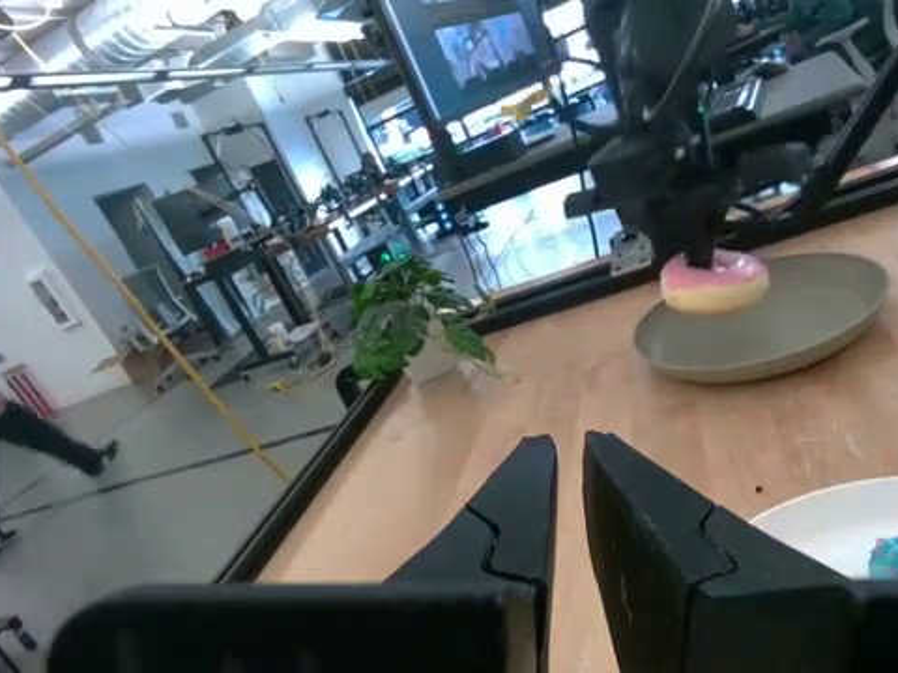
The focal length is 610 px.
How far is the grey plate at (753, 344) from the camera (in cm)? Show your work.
Real size: about 18.4 cm
Edge pixels: (653, 365), (885, 275)
Size in the image = sqrt((885 - 653)^2 + (365 - 275)^2) = 249 px
Distance = focal length * real size / size in the image = 610 * 18.4 / 249 = 45.1 cm
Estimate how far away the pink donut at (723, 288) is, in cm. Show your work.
Real size: about 7.7 cm
Edge pixels: (661, 282), (767, 282)
Size in the image = 767 - 661 = 106 px
Distance = focal length * real size / size in the image = 610 * 7.7 / 106 = 44.3 cm
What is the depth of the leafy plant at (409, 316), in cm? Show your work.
Real size: about 12.8 cm
Edge pixels: (356, 323), (472, 308)
Size in the image = sqrt((472 - 356)^2 + (323 - 308)^2) = 117 px
Distance = focal length * real size / size in the image = 610 * 12.8 / 117 = 66.7 cm
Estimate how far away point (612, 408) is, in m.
0.490
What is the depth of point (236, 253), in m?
3.734
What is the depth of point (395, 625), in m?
0.035
